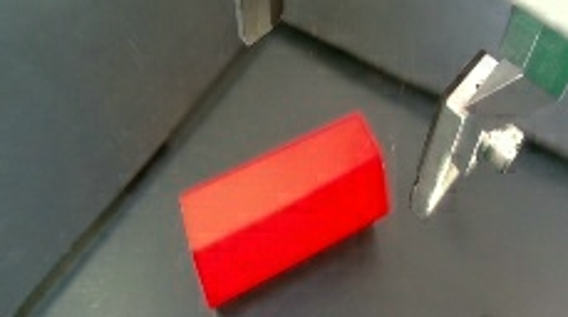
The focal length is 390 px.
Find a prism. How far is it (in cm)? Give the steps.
Location: (284, 216)
Edges: (191, 254), (384, 158)
Apparent span = sqrt((384 - 191)**2 + (254 - 158)**2) = 216 px
Physical span ~ 10.1 cm
Depth = focal length * physical span / apparent span = 390 * 10.1 / 216 = 18.2 cm
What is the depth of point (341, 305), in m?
0.210
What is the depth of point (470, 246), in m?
0.224
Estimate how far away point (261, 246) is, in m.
0.188
